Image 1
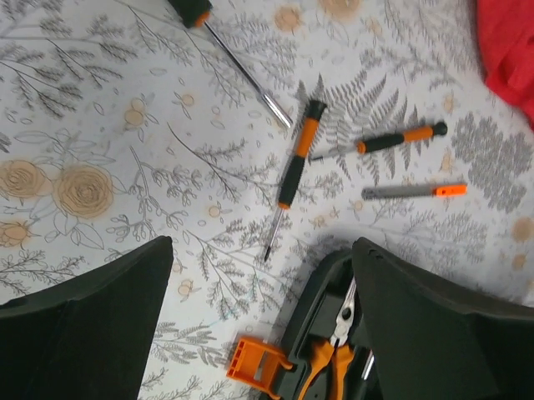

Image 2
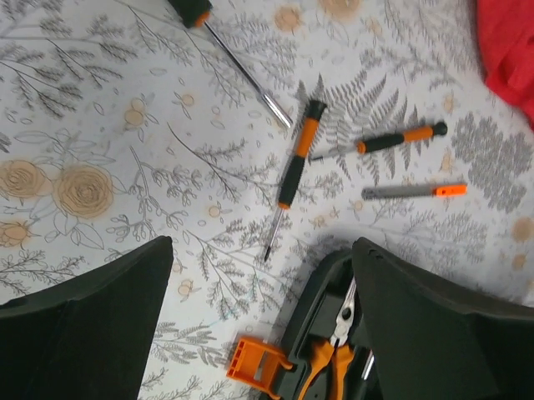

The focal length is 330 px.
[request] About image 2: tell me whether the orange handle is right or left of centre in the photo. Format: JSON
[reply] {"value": "right"}
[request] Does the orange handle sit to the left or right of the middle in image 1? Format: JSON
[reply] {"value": "right"}
